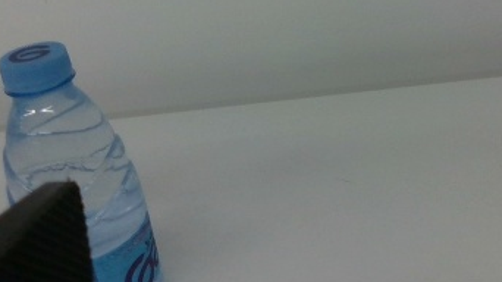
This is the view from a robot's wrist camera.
fingertips → the bottle	0.236 metres
tool tip to the blue cap	0.244 metres
